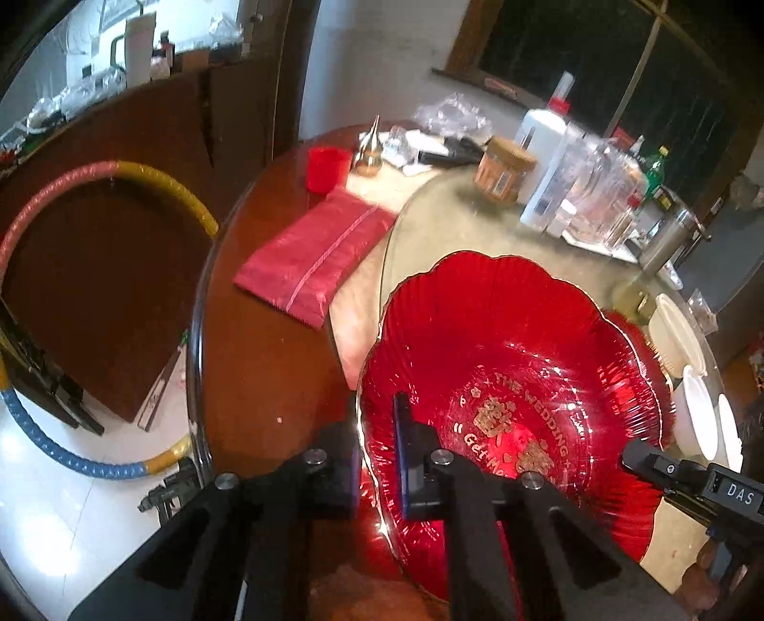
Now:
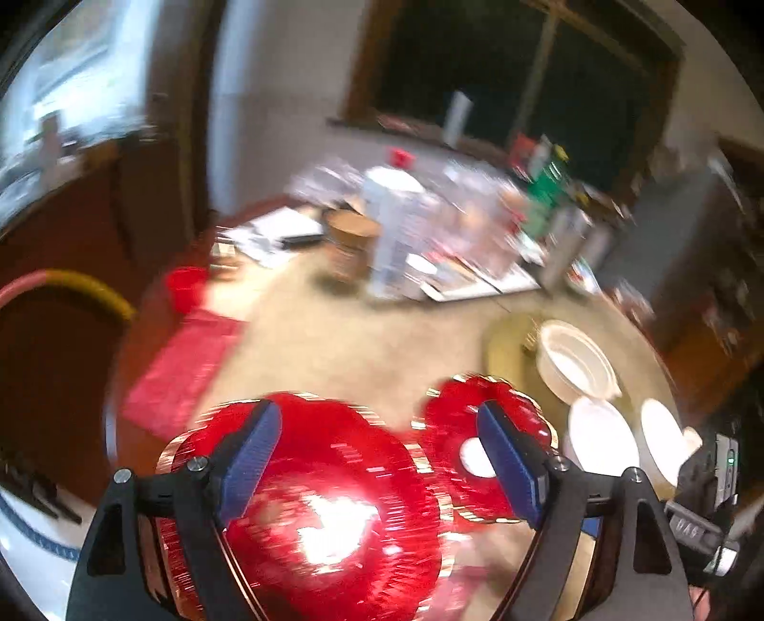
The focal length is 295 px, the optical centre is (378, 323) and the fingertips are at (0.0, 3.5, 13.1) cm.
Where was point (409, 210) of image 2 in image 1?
[572, 149]
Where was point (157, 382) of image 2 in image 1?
[293, 249]
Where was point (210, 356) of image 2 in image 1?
[360, 233]
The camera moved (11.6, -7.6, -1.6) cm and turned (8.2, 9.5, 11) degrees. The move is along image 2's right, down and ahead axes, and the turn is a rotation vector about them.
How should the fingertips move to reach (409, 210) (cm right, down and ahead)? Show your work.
In image 1: (572, 149)
Lens distortion: too large to triangulate
Depth ≈ 33.1 cm
Right of the camera ≈ 3.7 cm
Down from the camera ≈ -13.4 cm
Offset = (right, down, depth) − fingertips = (3.7, -13.4, 33.1) − (0.0, 3.5, 13.1) = (3.7, -16.9, 20.0) cm
Between the fingers? no
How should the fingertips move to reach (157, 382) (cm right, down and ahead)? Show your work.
In image 1: (293, 249)
Lens distortion: too large to triangulate
Depth ≈ 24.8 cm
Right of the camera ≈ -23.9 cm
Down from the camera ≈ 6.4 cm
Offset = (right, down, depth) − fingertips = (-23.9, 6.4, 24.8) − (0.0, 3.5, 13.1) = (-23.9, 2.9, 11.7) cm
Between the fingers? no
